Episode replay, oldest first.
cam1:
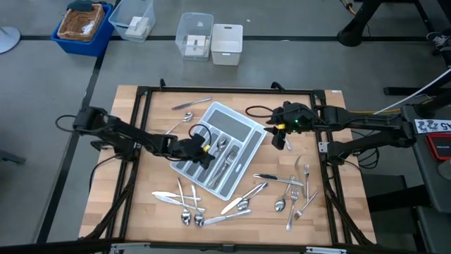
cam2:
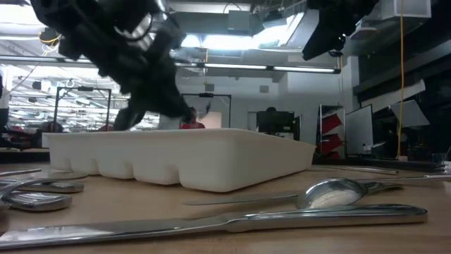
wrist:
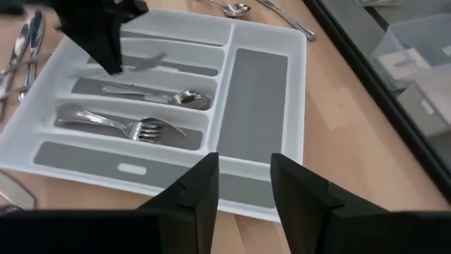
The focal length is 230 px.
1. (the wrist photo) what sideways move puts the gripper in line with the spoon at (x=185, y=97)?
7.3 centimeters to the left
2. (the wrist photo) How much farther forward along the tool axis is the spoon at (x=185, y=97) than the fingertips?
around 25.7 centimeters
